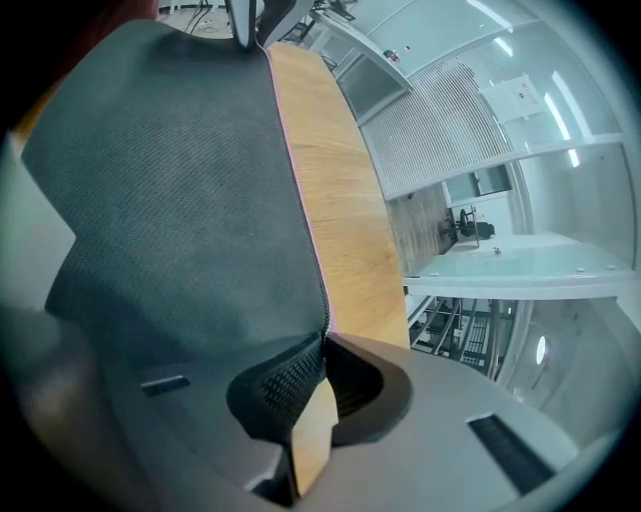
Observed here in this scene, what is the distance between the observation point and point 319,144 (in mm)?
144

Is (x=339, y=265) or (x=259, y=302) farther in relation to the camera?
(x=339, y=265)

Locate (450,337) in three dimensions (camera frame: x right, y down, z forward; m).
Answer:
(5.044, 3.094, 4.500)

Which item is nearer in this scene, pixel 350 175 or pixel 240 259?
pixel 240 259

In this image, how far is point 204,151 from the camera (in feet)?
0.259

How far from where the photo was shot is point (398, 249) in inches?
69.80

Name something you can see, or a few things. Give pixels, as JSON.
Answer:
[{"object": "black weave", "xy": [284, 385]}]

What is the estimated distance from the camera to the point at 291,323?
4.01 inches

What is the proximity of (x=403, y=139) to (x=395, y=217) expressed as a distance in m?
0.920

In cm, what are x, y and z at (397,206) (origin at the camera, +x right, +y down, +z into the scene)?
(100.0, -70.6, 184.1)

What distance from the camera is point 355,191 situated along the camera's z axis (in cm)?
16.5

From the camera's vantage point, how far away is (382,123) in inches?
51.45

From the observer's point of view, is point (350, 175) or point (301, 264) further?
point (350, 175)

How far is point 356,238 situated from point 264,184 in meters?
0.103

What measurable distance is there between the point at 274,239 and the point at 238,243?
24 millimetres

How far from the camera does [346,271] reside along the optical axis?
0.489 ft

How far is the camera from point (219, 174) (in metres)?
0.086

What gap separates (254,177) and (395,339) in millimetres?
252
